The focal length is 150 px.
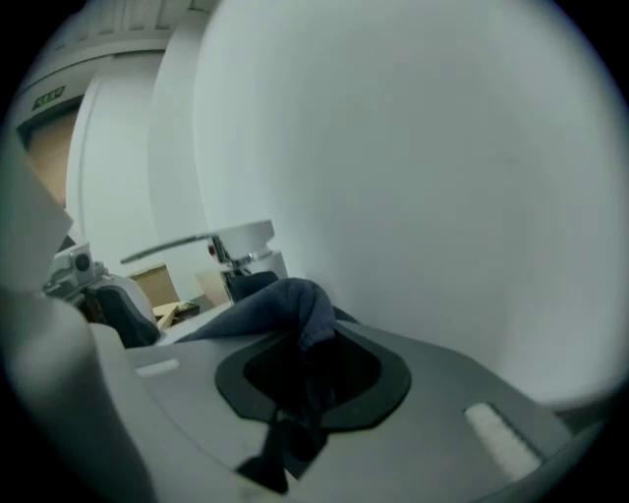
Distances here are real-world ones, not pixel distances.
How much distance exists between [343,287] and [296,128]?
15.5 centimetres

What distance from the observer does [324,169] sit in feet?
0.364

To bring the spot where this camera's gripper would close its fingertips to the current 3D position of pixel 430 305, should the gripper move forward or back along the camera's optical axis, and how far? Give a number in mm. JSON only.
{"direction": "back", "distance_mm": 22}

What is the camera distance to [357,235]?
0.110 m

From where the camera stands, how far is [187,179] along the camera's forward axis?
0.431 meters

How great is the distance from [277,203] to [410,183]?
0.136 metres

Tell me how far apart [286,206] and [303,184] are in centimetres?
3.5

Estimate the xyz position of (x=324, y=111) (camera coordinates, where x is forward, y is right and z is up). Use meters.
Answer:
(0.092, 0.007, 0.109)

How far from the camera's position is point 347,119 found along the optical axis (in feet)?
0.276

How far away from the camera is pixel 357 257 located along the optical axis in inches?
4.57

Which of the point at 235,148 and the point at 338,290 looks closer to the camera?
the point at 338,290

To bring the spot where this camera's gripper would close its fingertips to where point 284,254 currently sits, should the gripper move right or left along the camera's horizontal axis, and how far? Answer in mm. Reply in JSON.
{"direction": "left", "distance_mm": 33}

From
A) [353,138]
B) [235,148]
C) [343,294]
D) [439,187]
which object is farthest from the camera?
[235,148]

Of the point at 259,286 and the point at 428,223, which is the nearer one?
the point at 428,223

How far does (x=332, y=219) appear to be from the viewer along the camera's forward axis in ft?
0.397

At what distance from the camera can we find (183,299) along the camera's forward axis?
17.20 inches

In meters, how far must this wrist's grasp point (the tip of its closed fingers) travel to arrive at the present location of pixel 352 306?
0.050

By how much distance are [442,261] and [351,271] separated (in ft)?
0.227

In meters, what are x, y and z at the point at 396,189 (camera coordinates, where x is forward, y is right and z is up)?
(0.081, 0.050, 0.037)

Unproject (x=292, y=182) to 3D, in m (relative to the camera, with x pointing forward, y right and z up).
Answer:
(0.139, -0.023, 0.067)

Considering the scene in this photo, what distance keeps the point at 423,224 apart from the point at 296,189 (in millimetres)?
112

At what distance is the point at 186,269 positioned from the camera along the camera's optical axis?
17.55 inches

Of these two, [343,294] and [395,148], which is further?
[343,294]

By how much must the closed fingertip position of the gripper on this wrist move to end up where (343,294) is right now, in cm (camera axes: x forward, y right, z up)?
(3.1, 3.3, 1.0)

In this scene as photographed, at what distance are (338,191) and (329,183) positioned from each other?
11 mm

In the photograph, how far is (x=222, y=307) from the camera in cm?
32.0

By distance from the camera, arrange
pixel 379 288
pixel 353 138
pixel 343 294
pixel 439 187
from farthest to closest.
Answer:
pixel 343 294 > pixel 379 288 > pixel 353 138 > pixel 439 187
